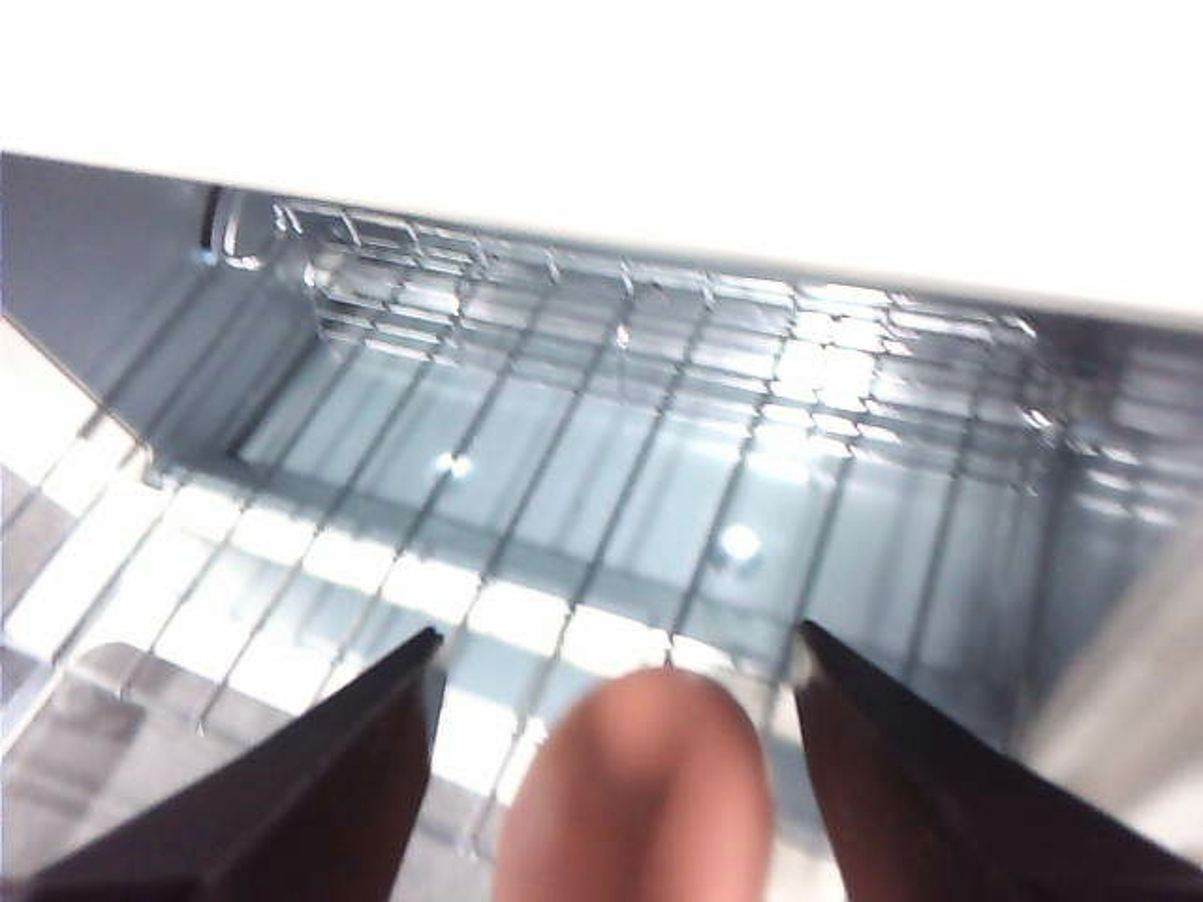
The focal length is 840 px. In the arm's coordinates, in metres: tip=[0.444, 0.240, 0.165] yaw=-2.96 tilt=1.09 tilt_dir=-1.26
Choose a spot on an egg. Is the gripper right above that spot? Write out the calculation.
Egg: at (640, 792)
Going straight down, the gripper lands at: (640, 687)
Gap right in the image ≈ 0.000 m
Gap up in the image ≈ -0.016 m
Image right, in the arm's axes = (cos(yaw), sin(yaw)) = (cos(-2.96), sin(-2.96)) = (-0.984, -0.181)
Image up, in the arm's axes = (-sin(yaw), cos(yaw)) = (0.181, -0.984)
Move = gap right × image right + gap up × image up = 0.000 × (-0.984, -0.181) + (-0.016) × (0.181, -0.984) = (-0.003, 0.016) m
Goal = tip + move = (0.444, 0.240) + (-0.003, 0.016) = (0.441, 0.256) m
Distance to move = √((-0.003)² + 0.016²) = 0.016 m
Lined up (within 0.02 m)? 0.016 < 0.02, so yes
